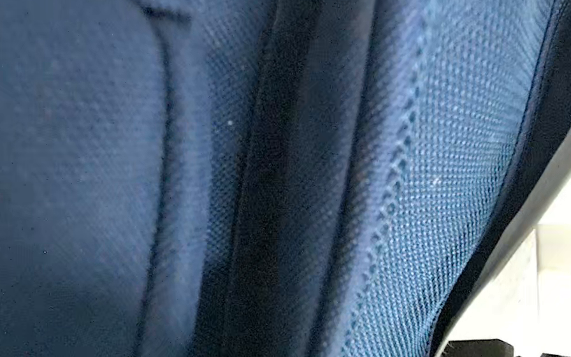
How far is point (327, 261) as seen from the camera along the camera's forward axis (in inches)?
2.95

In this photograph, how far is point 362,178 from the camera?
0.230 feet

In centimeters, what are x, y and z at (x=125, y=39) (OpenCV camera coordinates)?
(-2.1, -1.7, 5.8)

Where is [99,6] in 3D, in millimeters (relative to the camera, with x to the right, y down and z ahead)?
(-23, -20, 56)

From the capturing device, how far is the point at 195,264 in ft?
0.257

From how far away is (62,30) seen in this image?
0.054m

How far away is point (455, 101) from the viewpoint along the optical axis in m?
0.081

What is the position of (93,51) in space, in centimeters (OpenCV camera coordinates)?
(-2.4, -1.5, 5.6)

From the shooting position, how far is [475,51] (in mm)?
79

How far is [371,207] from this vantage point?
7.2cm

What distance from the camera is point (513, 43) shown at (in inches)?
3.69

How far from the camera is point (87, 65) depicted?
0.185 ft
